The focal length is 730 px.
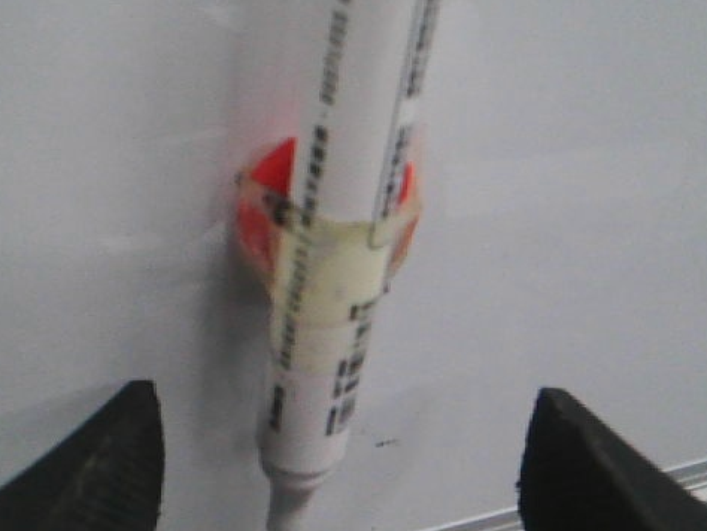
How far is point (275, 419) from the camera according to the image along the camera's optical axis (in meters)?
0.112

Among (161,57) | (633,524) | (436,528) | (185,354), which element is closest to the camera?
(633,524)

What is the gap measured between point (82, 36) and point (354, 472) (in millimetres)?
103

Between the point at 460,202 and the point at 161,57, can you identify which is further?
the point at 460,202

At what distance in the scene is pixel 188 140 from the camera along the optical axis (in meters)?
0.110

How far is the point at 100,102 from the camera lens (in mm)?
103

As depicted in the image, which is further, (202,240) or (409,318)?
(409,318)

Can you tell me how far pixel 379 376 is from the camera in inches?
5.78

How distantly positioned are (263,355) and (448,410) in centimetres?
4.6

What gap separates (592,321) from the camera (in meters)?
0.158

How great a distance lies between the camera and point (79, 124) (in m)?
0.104

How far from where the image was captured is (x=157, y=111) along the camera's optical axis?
10.7 cm

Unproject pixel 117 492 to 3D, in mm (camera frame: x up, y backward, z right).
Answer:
(-28, -93, -29)

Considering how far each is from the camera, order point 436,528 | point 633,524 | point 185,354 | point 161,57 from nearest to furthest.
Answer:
point 633,524
point 161,57
point 185,354
point 436,528

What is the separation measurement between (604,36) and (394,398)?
7.9cm

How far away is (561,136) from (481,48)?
2.5cm

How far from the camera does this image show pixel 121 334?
124 millimetres

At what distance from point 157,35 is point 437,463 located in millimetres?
109

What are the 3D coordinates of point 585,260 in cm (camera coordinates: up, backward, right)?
(0.1, -14.9, 4.7)

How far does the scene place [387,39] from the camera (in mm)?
84

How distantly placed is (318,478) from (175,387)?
32 mm

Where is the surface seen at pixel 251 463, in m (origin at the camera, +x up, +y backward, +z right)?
(-0.039, -0.148, -0.020)

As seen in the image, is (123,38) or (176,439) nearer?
(123,38)
